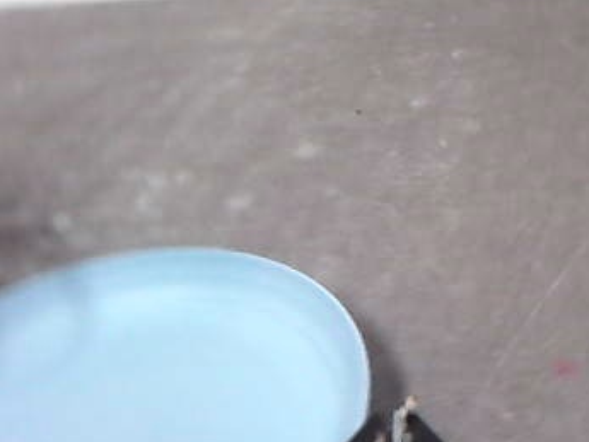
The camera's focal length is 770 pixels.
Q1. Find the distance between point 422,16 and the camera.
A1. Approximately 65.2 cm.

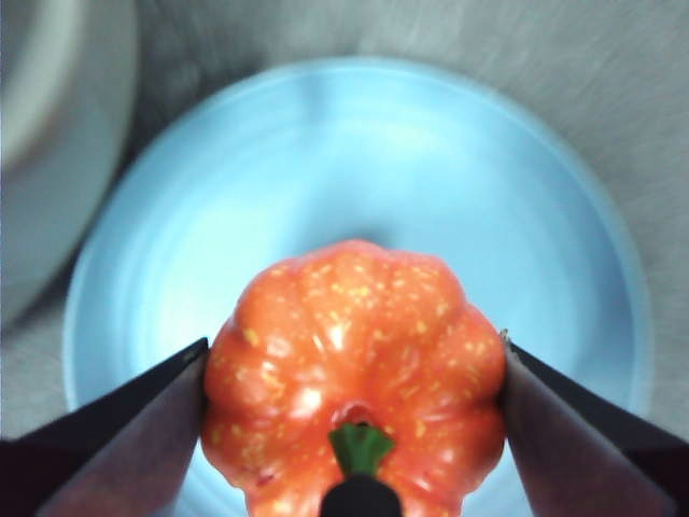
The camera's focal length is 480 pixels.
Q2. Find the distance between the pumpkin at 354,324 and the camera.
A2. Approximately 10.5 cm.

